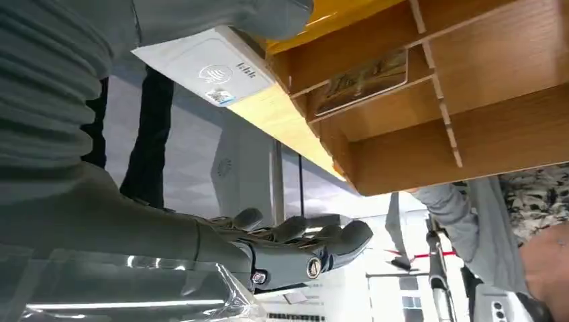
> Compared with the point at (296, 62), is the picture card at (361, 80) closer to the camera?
Yes.
